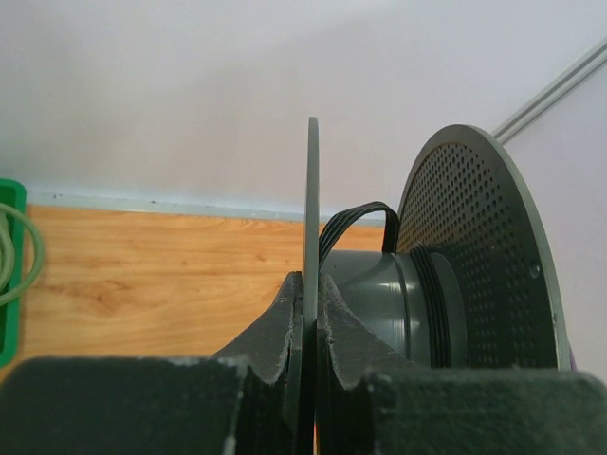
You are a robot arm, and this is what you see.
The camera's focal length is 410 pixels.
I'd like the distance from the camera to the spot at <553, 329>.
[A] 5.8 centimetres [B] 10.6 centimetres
B
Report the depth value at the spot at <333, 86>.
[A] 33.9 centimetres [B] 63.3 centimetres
B
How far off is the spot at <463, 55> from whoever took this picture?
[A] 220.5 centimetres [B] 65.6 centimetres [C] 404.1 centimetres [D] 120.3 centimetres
B
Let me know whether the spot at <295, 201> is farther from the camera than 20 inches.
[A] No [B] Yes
B
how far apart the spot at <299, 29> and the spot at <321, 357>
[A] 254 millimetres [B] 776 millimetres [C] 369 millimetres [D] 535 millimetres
D
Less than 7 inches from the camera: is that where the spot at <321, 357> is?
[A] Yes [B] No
A
